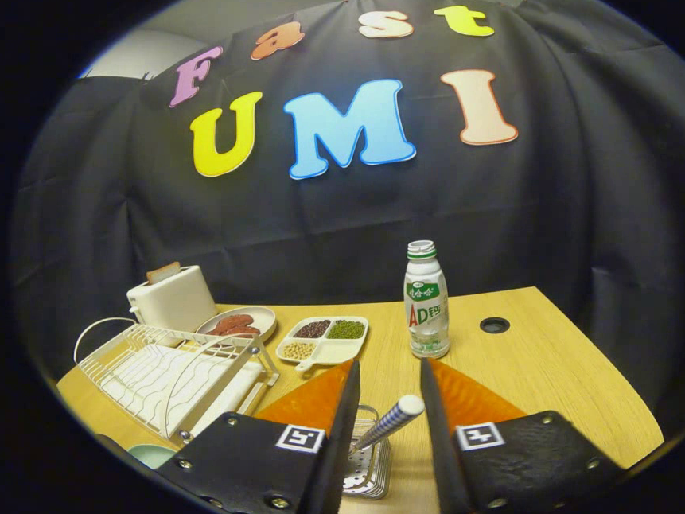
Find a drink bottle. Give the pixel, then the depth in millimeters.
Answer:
(426, 301), 327 millimeters

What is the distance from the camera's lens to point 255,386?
13.12 inches

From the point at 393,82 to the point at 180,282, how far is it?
0.83 m

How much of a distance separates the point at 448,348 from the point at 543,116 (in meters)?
0.74

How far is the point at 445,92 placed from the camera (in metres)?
0.55

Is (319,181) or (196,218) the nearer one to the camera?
(319,181)

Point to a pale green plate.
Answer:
(152,454)

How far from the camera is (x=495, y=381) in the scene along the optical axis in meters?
0.27

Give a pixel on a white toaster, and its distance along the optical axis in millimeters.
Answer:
(172, 297), 517 millimeters

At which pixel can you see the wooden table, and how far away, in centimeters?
(554,377), 22.3 centimeters

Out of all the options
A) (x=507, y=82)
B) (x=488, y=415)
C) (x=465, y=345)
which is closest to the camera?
(x=488, y=415)

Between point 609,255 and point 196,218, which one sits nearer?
point 609,255

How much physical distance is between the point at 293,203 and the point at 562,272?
816 millimetres

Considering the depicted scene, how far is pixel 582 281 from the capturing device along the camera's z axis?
0.52 meters

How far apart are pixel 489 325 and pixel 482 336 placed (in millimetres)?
40

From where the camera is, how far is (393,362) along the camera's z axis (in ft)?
1.22

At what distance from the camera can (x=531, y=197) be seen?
54.1 cm

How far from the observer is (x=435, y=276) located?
12.70 inches

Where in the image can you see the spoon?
(391, 422)

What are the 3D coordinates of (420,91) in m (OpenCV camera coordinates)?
(0.188, -0.536, 0.568)

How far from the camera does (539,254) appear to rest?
569 mm

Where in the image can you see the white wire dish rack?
(172,369)

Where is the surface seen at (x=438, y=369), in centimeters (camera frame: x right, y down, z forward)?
(4.7, 6.7, 11.5)
